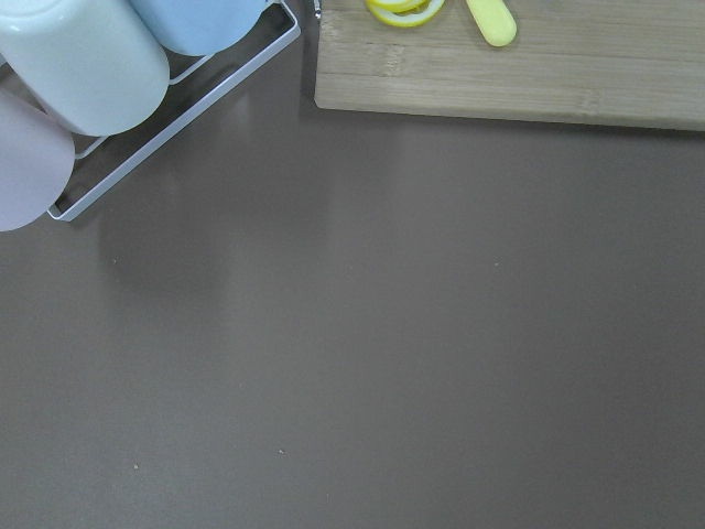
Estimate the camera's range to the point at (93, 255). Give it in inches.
~15.1 inches.

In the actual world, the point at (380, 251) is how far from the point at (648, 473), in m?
~0.242 metres.

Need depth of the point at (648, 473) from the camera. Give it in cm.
~35.5 centimetres.

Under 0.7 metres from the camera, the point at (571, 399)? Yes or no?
Yes.

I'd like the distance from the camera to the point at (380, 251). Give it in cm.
~36.8 centimetres.

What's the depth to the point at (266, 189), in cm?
~37.4 centimetres.

